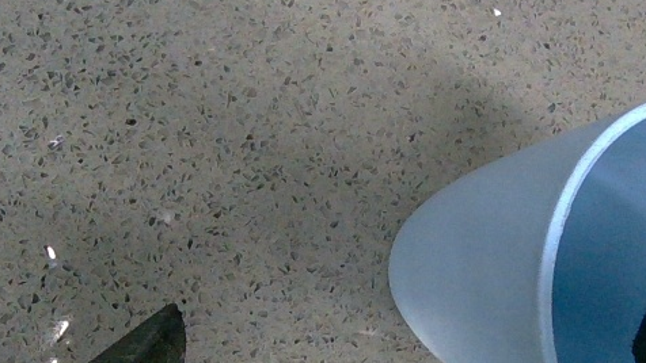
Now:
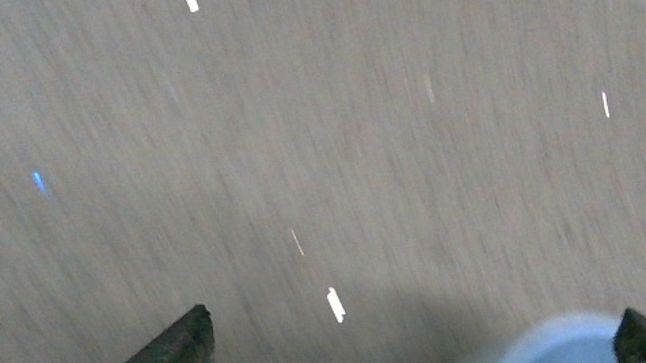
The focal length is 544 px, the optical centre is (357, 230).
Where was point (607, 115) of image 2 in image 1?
out of view
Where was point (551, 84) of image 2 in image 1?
out of view
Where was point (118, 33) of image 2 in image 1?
out of view
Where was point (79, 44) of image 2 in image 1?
out of view
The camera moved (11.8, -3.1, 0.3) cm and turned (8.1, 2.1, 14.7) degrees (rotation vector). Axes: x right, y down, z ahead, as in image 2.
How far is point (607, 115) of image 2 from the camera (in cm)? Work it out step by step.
Same point in image 1: out of view, so can't triangulate
Depth ≈ 30.8 cm
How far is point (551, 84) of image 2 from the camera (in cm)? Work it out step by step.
Same point in image 1: out of view, so can't triangulate
Depth ≈ 30.1 cm
